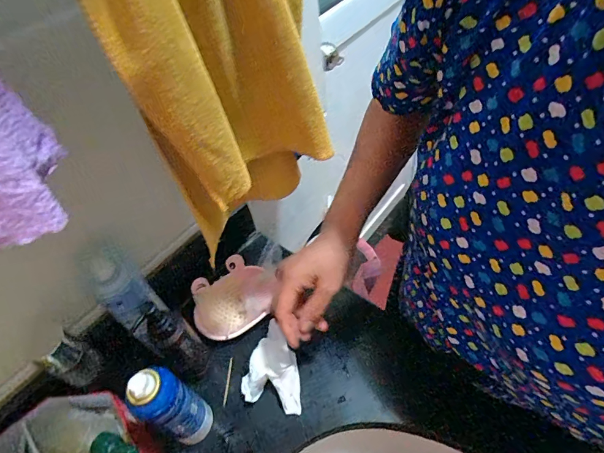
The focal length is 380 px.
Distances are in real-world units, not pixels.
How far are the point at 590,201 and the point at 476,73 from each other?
0.343ft

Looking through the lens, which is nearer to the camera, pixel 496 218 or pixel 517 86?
pixel 517 86

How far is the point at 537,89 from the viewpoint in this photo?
209 millimetres

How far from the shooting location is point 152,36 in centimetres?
22.0

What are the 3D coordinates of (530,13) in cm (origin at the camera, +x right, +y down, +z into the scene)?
(12.5, -11.6, 20.5)

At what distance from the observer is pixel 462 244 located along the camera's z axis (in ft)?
0.928

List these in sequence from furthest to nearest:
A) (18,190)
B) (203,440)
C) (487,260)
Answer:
1. (203,440)
2. (487,260)
3. (18,190)

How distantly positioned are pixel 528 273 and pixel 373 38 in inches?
32.87

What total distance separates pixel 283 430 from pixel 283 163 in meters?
0.326

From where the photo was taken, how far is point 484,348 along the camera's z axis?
327mm

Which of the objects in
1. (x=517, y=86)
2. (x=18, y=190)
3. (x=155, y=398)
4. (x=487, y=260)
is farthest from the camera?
(x=155, y=398)

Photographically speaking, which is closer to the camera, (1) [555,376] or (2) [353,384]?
(1) [555,376]

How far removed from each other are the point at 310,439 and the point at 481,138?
1.291 ft

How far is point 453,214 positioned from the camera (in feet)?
0.926

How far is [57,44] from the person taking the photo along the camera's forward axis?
1.211ft

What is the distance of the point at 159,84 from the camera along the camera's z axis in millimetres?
238

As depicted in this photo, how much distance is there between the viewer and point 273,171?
0.387 meters

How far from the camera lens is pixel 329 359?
0.508 meters

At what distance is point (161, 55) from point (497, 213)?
0.239 metres

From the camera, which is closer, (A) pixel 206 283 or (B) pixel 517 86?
(B) pixel 517 86

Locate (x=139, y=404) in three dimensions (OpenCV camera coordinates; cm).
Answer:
(-15.2, 16.6, 35.0)

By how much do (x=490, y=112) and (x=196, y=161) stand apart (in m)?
0.208

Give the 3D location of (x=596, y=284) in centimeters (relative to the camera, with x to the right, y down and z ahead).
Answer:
(17.1, 3.4, 21.8)
